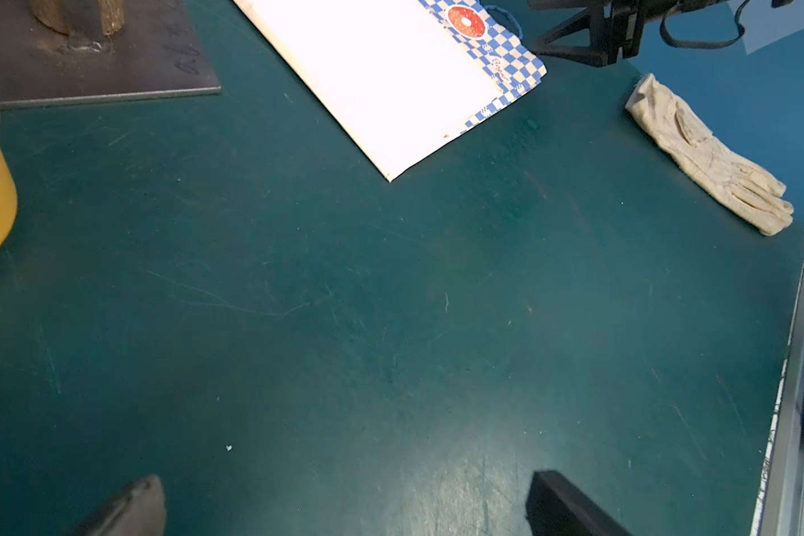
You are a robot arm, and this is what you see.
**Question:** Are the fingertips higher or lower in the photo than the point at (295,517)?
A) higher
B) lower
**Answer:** A)

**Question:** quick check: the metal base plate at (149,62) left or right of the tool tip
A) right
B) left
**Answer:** B)

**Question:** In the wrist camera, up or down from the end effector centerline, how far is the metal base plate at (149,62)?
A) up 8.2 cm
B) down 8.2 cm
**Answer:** A)

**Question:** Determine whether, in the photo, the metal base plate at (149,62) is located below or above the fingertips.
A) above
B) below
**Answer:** A)

